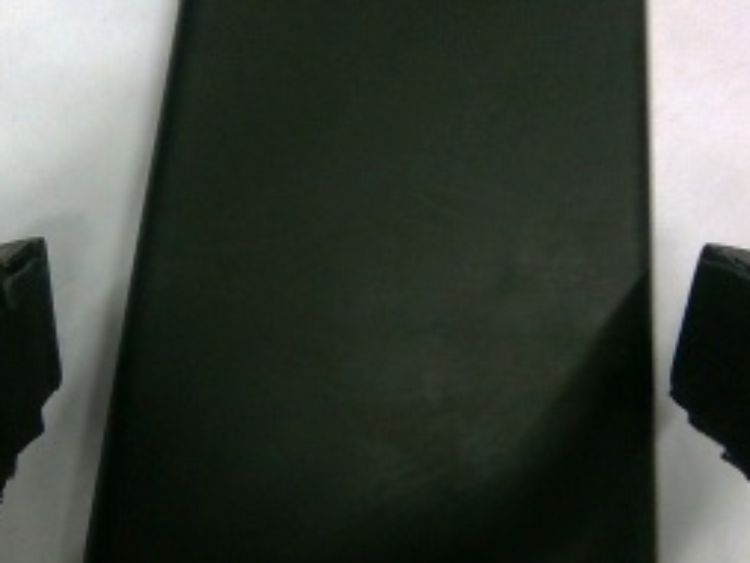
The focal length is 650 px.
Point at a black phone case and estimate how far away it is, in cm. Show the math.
Pixel: (377, 437)
Edge pixels: (140, 242), (647, 242)
Span in pixels = 647 - 140 = 507 px
Actual span ≈ 7.5 cm
Depth = focal length · actual span / span in pixels = 650 · 7.5 / 507 = 9.6 cm
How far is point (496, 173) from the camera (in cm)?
9.7
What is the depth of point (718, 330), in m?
0.078
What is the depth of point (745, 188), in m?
0.107
